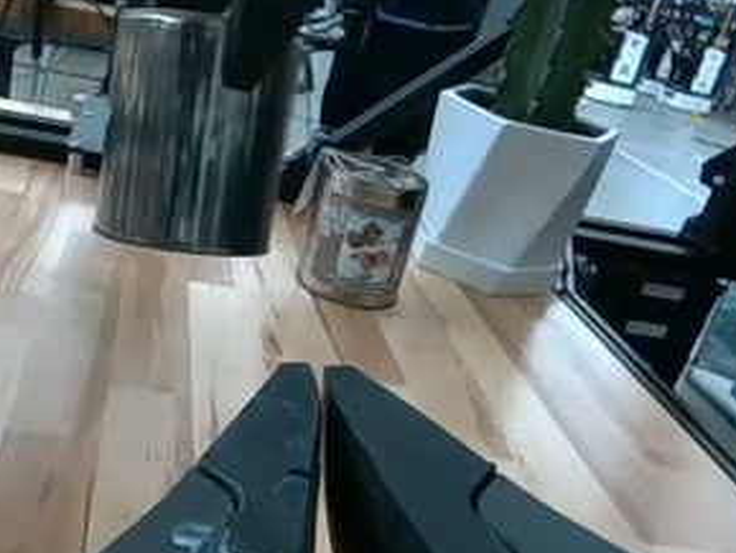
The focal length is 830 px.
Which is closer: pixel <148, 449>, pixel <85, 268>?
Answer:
Pixel <148, 449>.
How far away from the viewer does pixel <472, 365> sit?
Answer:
563 mm.
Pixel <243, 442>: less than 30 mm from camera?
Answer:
No.
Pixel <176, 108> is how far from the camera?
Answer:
311 mm.
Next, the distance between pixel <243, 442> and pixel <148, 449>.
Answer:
324 mm.
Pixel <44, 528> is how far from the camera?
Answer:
319 mm.
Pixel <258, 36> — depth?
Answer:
309 mm.
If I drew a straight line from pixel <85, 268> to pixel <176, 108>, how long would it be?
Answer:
265 mm.
